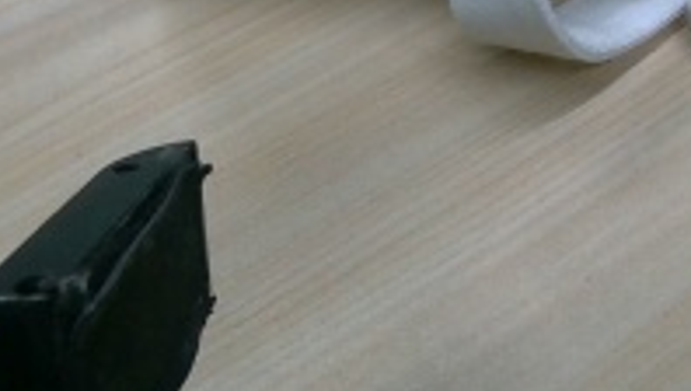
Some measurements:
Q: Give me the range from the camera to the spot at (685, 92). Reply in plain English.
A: I'd estimate 0.170 m.
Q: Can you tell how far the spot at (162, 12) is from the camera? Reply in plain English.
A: Approximately 0.203 m.
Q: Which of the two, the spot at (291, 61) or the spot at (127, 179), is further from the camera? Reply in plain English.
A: The spot at (291, 61) is further away.
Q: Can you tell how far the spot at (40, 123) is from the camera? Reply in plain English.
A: 0.189 m from the camera.
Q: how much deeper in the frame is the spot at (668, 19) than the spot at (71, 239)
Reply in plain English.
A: Roughly 0.099 m.
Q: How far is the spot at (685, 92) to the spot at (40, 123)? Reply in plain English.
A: About 0.154 m.
